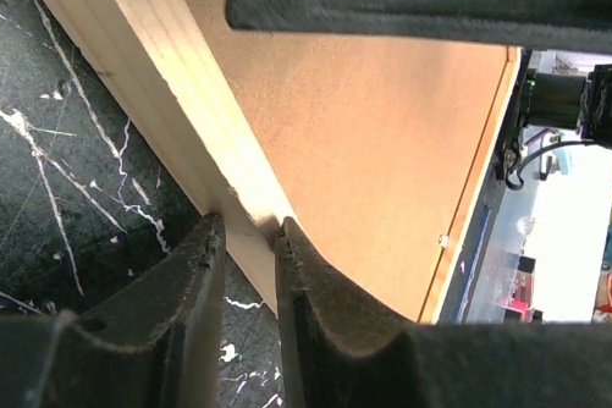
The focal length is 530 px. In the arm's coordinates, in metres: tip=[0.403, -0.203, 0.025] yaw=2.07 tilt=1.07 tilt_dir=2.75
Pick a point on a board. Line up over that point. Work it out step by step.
Board: at (357, 133)
Where the gripper would land: (245, 224)
Offset right in the image ≈ 0.083 m
Offset up in the image ≈ 0.008 m
Image right, in the arm's axes = (cos(yaw), sin(yaw)) = (cos(2.07), sin(2.07)) = (-0.479, 0.878)
Image up, in the arm's axes = (-sin(yaw), cos(yaw)) = (-0.878, -0.479)
Move = offset right * image right + offset up * image up = 0.083 * (-0.479, 0.878) + 0.008 * (-0.878, -0.479) = (-0.047, 0.069) m
Target = tip + move = (0.403, -0.203) + (-0.047, 0.069) = (0.356, -0.134) m
Distance to move = sqrt((-0.047)^2 + 0.069^2) = 0.083 m
Already lined up (within 0.02 m)? 0.083 >= 0.02, so no
